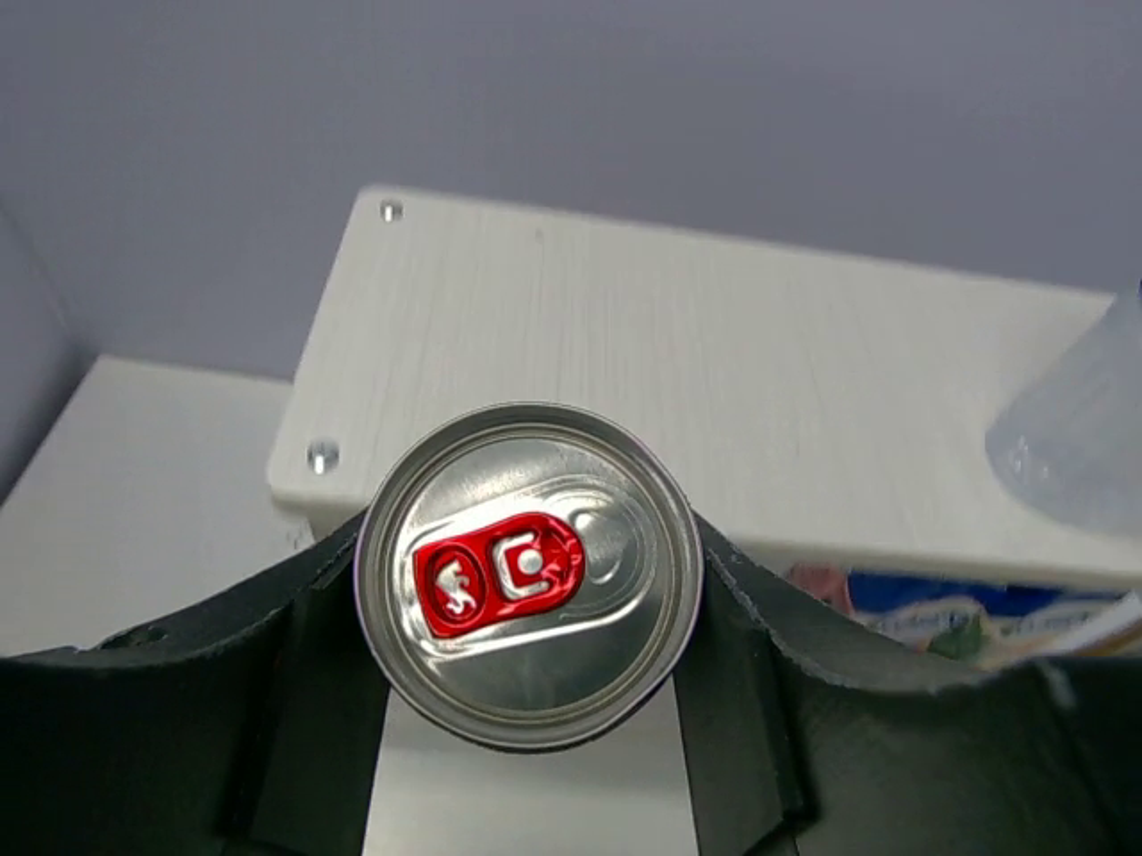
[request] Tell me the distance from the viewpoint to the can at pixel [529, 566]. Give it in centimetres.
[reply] Looks like 10.5 centimetres.
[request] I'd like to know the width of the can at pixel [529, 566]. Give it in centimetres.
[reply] That'd be about 5.3 centimetres.
